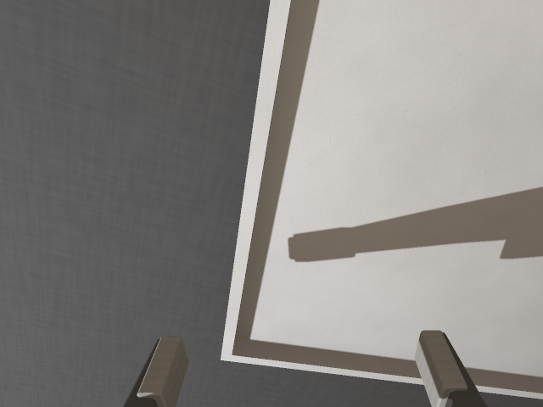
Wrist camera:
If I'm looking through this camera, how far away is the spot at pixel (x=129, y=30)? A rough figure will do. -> I'd say 11 cm.
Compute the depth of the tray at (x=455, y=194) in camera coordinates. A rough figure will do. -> The tray at (x=455, y=194) sits about 13 cm away.
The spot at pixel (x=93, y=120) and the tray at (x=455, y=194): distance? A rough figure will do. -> Somewhere around 14 cm.
